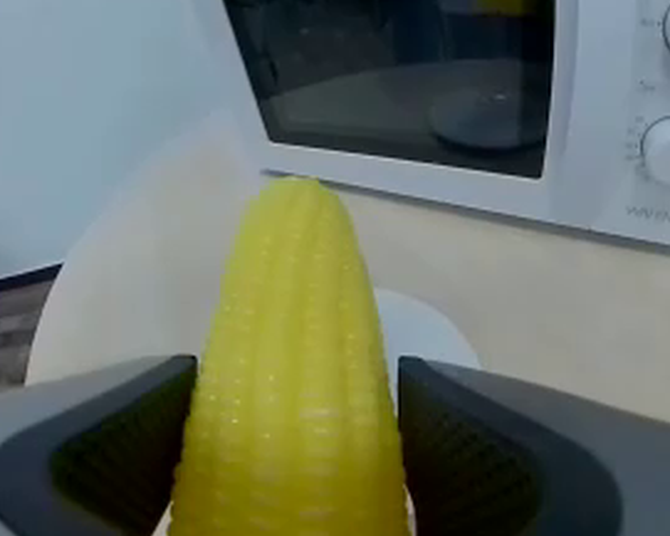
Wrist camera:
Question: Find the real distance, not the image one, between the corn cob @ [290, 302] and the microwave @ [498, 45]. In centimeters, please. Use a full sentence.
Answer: The actual distance between the corn cob @ [290, 302] and the microwave @ [498, 45] is close to 21.9 centimeters.

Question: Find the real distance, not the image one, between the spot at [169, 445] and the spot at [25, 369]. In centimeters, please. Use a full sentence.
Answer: The actual distance between the spot at [169, 445] and the spot at [25, 369] is close to 170.6 centimeters.

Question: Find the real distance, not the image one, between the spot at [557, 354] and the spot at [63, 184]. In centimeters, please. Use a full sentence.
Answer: The actual distance between the spot at [557, 354] and the spot at [63, 184] is close to 163.0 centimeters.

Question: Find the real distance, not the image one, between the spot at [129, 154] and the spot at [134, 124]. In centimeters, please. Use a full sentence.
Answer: The actual distance between the spot at [129, 154] and the spot at [134, 124] is close to 12.8 centimeters.

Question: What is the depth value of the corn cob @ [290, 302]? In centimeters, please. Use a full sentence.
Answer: The distance from the camera to the corn cob @ [290, 302] comes out to 8.8 centimeters.

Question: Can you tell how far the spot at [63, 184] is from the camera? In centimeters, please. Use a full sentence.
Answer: The spot at [63, 184] has a depth from the camera of 123.9 centimeters.

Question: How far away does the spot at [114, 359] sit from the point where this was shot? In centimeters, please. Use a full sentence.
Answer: The distance between the lens and the spot at [114, 359] is 29.2 centimeters.

